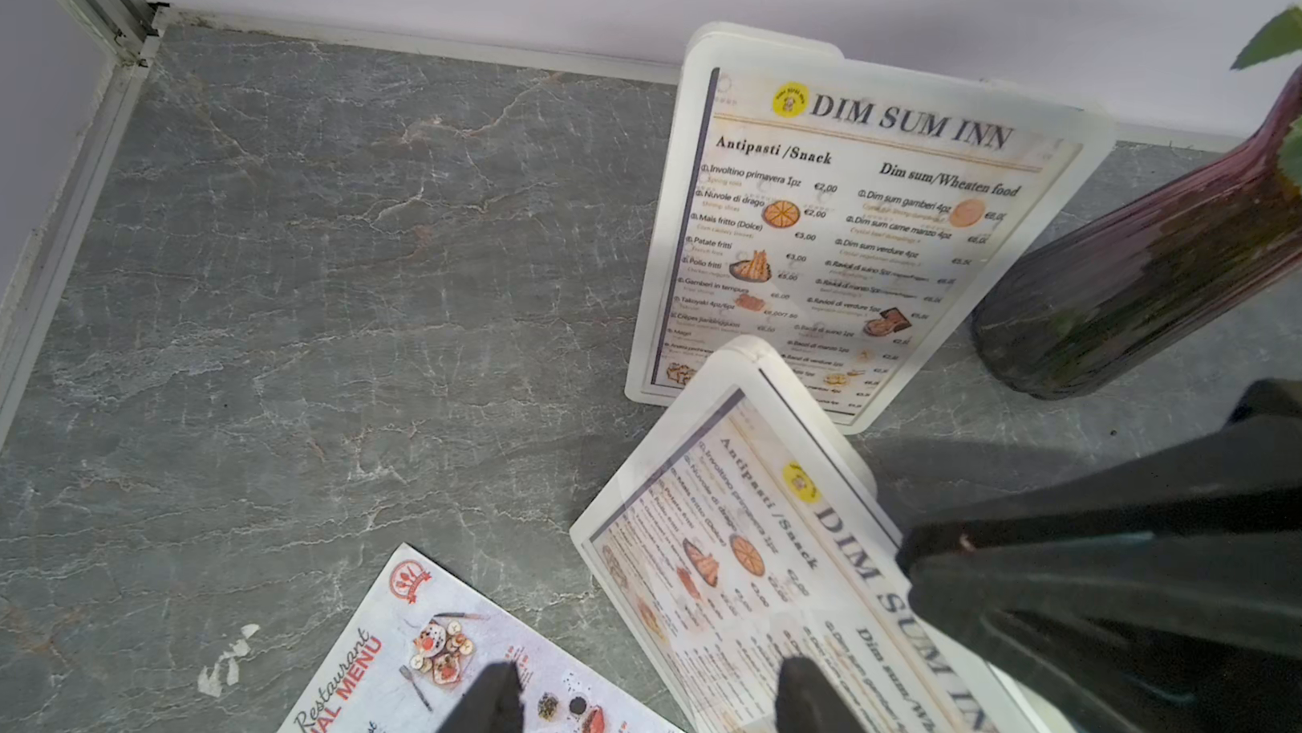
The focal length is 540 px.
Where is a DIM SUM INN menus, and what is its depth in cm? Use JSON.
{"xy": [859, 188], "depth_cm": 23.2}
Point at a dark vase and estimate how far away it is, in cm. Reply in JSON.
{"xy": [1132, 282], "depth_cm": 31.3}
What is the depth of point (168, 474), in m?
0.327
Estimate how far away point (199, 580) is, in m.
0.312
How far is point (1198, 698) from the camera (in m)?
0.101
